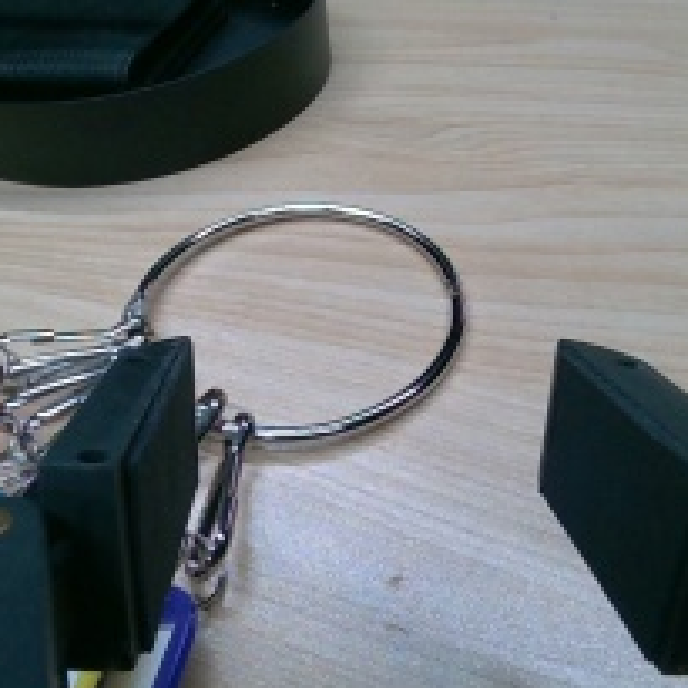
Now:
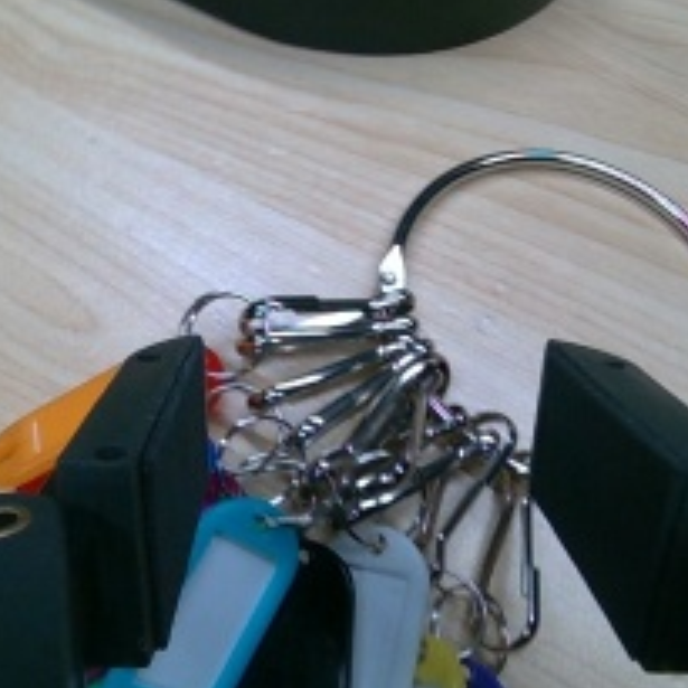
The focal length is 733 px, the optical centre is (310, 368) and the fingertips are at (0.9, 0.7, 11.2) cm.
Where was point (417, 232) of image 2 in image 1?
[169, 283]
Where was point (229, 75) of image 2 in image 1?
[31, 215]
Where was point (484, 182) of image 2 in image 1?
[232, 240]
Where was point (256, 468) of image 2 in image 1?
out of view
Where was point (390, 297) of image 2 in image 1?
[128, 323]
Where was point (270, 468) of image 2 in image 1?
[3, 466]
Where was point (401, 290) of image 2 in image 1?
[137, 316]
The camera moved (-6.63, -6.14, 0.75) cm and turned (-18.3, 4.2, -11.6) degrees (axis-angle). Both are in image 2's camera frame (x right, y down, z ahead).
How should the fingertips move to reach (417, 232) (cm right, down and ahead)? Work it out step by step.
Match in image 1: (169, 283)
Lens distortion: small
With the camera's turn undone = (169, 283) rotated by (18.3, -4.2, 11.6) degrees = (143, -12)
Disparity in x = 143 − 417 = -274 px
Pixels from centre = 143 − 310 = -167 px
Depth = (focal length × move right − pixels from centre × move ahead) ÷ disparity = (733 × (-6.63) − (-167) × 0.75) ÷ (-274) = (-4859.79 − (-125.25)) ÷ (-274) = -4734.54 ÷ (-274) = 17.3 cm
Right of the camera = (x − centre x) × depth ÷ focal length = (417 − 310) × 17.3 ÷ 733 = 2.5 cm
Down from the camera = (y − centre y) × depth ÷ focal length = (232 − 368) × 17.3 ÷ 733 = -3.2 cm
Offset = (right, down, depth) − fingertips = (2.5, -3.2, 17.3) − (0.9, 0.7, 11.2) = (1.6, -3.9, 6.1) cm
Between the fingers? no
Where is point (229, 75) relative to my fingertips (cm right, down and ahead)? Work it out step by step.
Match in image 1: (31, 215)
Lens distortion: small
With the camera's turn undone = (31, 215) rotated by (18.3, -4.2, 11.6) degrees = (-9, -139)
Disparity in x = -9 − 229 = -238 px
Pixels from centre = -9 − 310 = -319 px
Depth = (focal length × move right − pixels from centre × move ahead) ÷ disparity = (733 × (-6.63) − (-319) × 0.75) ÷ (-238) = (-4859.79 − (-239.25)) ÷ (-238) = -4620.54 ÷ (-238) = 19.4 cm
Right of the camera = (x − centre x) × depth ÷ focal length = (229 − 310) × 19.4 ÷ 733 = -2.1 cm
Down from the camera = (y − centre y) × depth ÷ focal length = (75 − 368) × 19.4 ÷ 733 = -7.8 cm
Offset = (right, down, depth) − fingertips = (-2.1, -7.8, 19.4) − (0.9, 0.7, 11.2) = (-3.0, -8.5, 8.2) cm
Between the fingers? no
